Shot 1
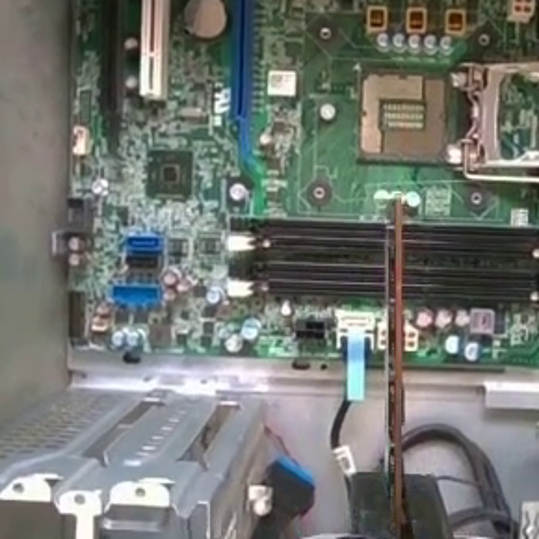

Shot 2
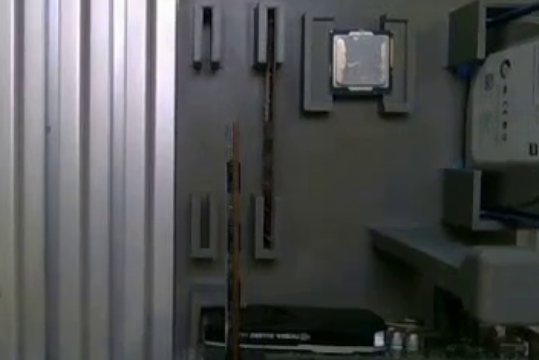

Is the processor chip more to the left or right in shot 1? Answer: Right
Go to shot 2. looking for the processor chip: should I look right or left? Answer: Right
